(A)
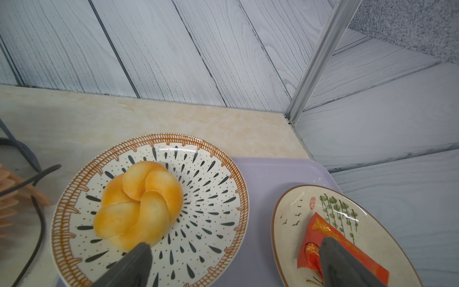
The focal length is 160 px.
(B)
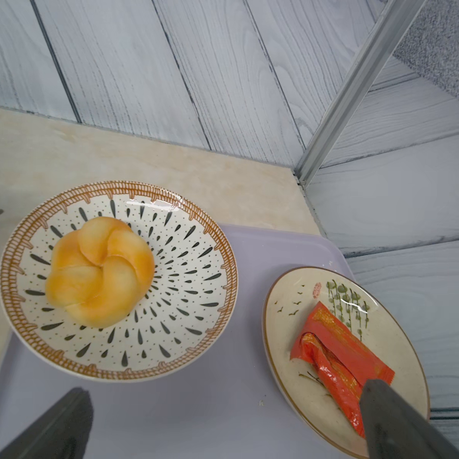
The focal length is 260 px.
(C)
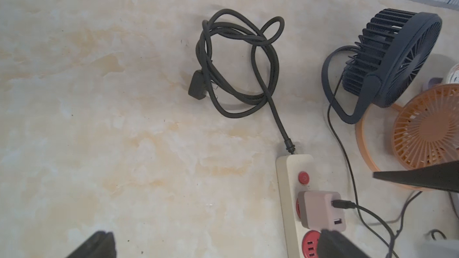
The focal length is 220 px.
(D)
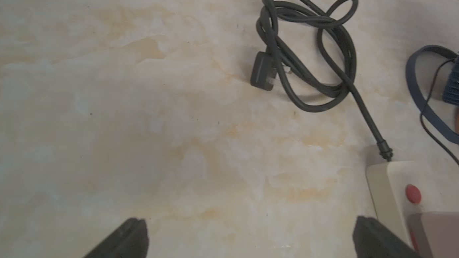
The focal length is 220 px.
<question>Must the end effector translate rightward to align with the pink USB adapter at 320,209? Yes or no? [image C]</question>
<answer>Yes.</answer>
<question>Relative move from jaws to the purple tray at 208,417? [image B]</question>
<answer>0.5 cm left / 12.2 cm down / 6.6 cm forward.</answer>
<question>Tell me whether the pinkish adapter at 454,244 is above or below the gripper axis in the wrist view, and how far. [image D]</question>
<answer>8.6 cm down.</answer>
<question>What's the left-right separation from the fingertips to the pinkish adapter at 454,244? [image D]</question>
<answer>16.5 cm right.</answer>
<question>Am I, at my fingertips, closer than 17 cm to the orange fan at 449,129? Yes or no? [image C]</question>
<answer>No.</answer>
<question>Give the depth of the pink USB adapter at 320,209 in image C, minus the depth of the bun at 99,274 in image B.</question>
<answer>4.0 cm.</answer>
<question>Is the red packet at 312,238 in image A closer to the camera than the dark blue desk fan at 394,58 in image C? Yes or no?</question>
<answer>Yes.</answer>
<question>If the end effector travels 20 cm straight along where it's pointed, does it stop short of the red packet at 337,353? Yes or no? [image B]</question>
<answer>No.</answer>
